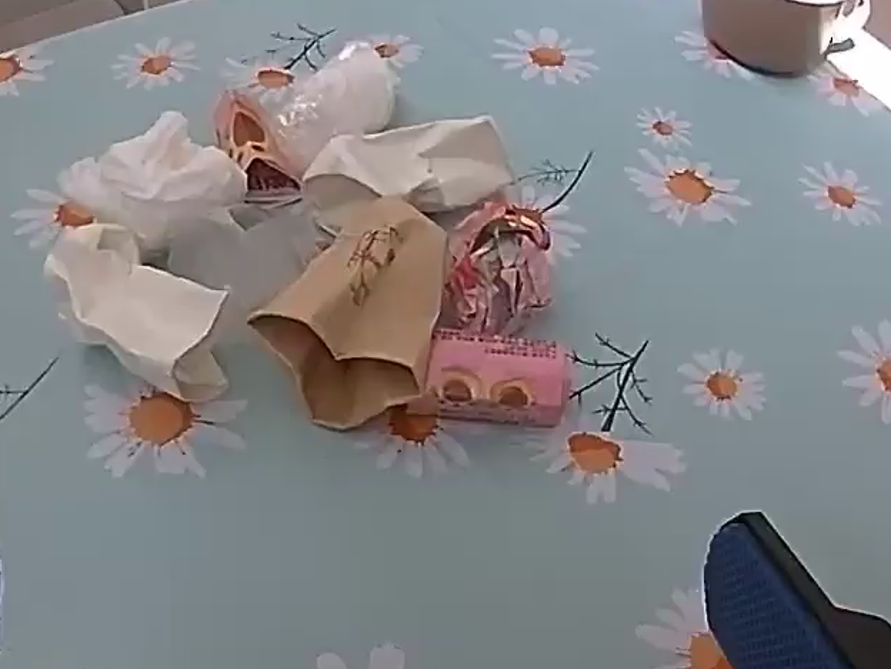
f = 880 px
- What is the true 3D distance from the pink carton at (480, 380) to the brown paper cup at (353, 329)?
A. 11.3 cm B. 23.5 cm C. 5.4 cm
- C.
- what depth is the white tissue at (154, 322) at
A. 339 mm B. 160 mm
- A.
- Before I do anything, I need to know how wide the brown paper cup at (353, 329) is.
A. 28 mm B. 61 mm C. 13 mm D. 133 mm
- B.
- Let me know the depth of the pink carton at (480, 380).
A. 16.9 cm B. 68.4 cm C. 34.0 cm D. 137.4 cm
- C.
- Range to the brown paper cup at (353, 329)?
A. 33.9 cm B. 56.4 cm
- A.
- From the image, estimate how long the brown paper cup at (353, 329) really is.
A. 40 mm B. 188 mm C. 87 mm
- C.
